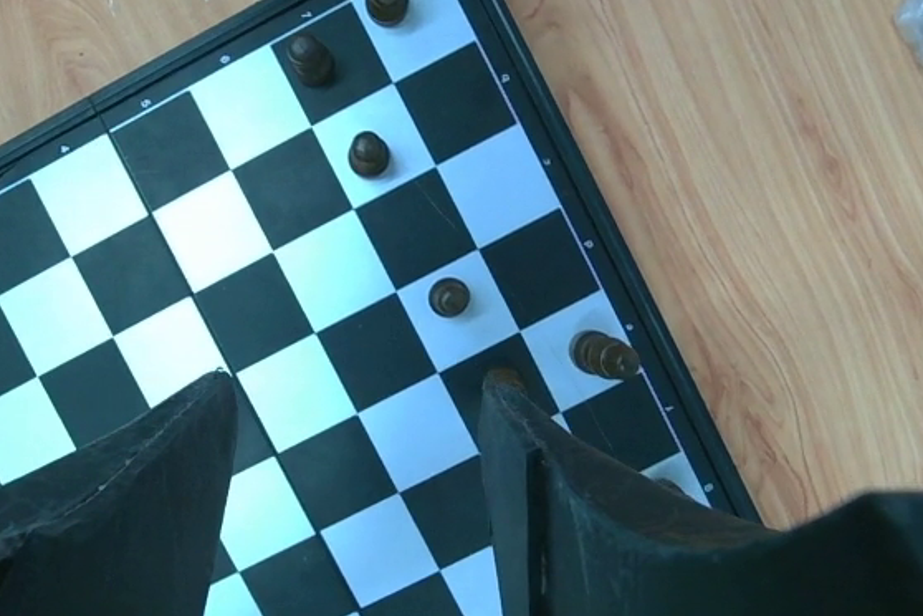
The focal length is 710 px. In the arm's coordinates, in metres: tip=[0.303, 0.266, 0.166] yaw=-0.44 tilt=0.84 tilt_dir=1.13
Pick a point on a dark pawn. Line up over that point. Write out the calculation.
Dark pawn: at (602, 356)
Going straight down, the gripper lands at: (372, 342)
Offset right in the picture ≈ 0.081 m
Offset up in the picture ≈ -0.003 m
Picture right, in the arm's axes = (cos(yaw), sin(yaw)) = (cos(-0.44), sin(-0.44)) = (0.905, -0.426)
Picture up, in the arm's axes = (-sin(yaw), cos(yaw)) = (0.426, 0.905)
Move = offset right × picture right + offset up × picture up = 0.081 × (0.905, -0.426) + (-0.003) × (0.426, 0.905) = (0.072, -0.037) m
New position = tip + move = (0.303, 0.266) + (0.072, -0.037) = (0.375, 0.229) m
Length of the move = √(0.072² + (-0.037)²) = 0.081 m
Lined up to begin with (within 0.02 m)? 0.081 ≥ 0.02, so no
